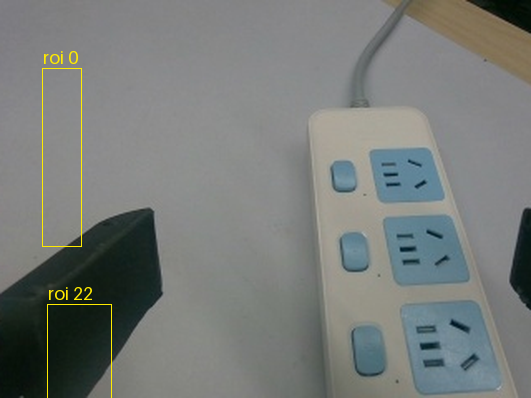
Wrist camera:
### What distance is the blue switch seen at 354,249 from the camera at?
about 0.163 m

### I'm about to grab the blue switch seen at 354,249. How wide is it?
about 0.012 m

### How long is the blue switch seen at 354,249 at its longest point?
about 0.018 m

